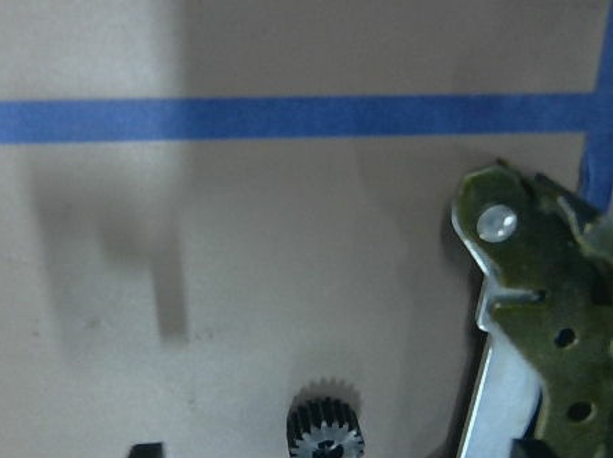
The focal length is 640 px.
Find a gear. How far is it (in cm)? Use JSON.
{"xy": [325, 440], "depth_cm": 18.4}
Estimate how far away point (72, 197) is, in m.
0.155
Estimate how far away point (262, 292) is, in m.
0.171
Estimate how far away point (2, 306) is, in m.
0.165
